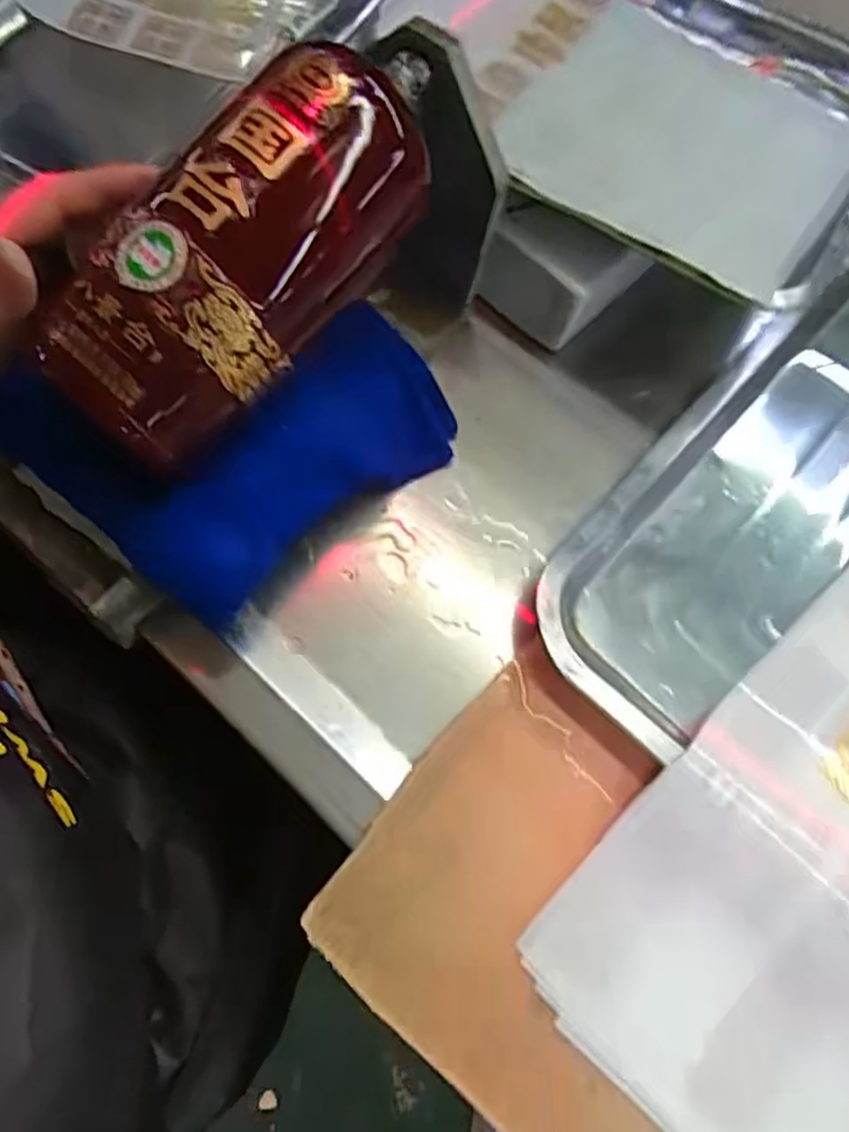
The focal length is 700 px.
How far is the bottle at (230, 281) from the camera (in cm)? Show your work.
Edges: (396, 82), (78, 411)
True size ≈ 17.5 cm
Size in pixels = √((396 - 78)² + (411 - 82)²) = 458 px
Distance = focal length × true size / size in pixels = 700 × 17.5 / 458 = 26.7 cm
